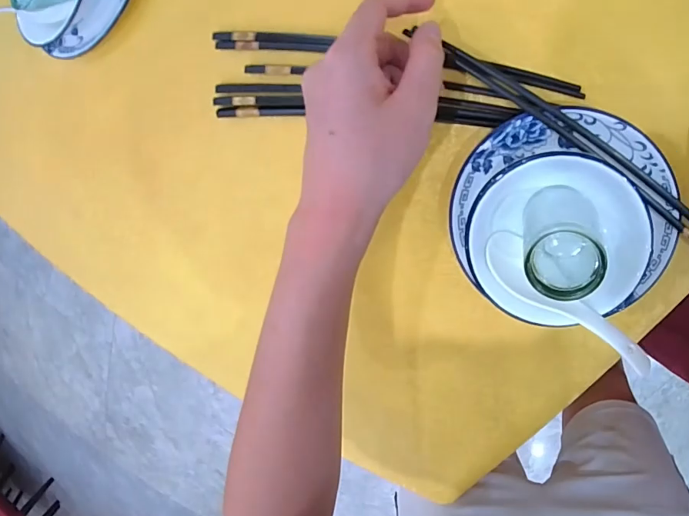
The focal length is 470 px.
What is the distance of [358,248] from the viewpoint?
0.867 ft

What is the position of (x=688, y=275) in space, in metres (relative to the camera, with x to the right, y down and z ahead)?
(0.266, 0.006, 0.299)

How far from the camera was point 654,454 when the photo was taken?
0.455 m

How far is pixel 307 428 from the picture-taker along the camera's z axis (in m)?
0.268

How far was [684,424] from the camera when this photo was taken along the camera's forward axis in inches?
44.96

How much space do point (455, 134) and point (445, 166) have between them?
0.081 ft

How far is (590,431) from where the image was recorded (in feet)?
1.738

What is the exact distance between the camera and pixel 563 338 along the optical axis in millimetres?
353

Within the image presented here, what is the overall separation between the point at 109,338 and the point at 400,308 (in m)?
1.582

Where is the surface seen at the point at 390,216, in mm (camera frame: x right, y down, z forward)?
(34, -32, 357)

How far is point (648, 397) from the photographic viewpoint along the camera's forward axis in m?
1.145

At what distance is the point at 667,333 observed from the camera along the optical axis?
65.2 cm

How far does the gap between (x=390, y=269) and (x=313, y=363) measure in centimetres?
13.2

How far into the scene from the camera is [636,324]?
1.063 ft

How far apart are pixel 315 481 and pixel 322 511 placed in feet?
0.116

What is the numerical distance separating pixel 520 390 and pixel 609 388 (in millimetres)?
306

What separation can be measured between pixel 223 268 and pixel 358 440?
22.3 cm

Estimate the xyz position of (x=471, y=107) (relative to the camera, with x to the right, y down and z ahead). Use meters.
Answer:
(0.080, -0.104, 0.303)
